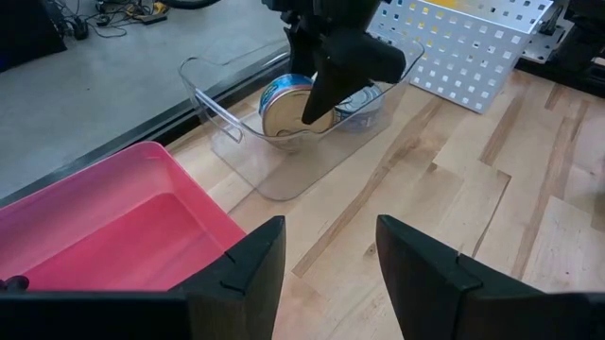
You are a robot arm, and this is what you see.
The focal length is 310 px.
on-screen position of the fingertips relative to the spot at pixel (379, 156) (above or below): below
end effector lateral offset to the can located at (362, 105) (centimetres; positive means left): -5.7
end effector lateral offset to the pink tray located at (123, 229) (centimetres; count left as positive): 19.4
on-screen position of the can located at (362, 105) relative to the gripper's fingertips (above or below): above
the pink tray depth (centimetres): 30.7
